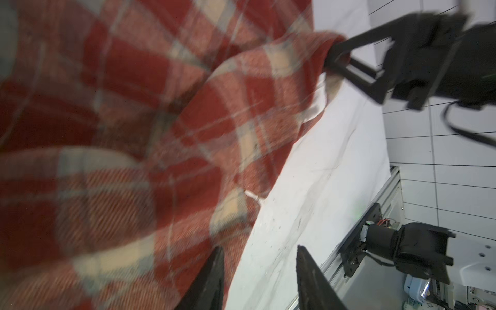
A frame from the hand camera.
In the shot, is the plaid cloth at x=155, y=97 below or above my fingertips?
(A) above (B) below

(A) above

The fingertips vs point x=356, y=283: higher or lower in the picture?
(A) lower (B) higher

(B) higher

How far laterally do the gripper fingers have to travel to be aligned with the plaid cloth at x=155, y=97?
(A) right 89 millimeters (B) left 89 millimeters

(B) left 89 millimeters

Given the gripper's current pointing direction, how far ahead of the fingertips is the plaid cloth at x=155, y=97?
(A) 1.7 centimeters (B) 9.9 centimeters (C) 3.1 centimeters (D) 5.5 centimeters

(B) 9.9 centimeters

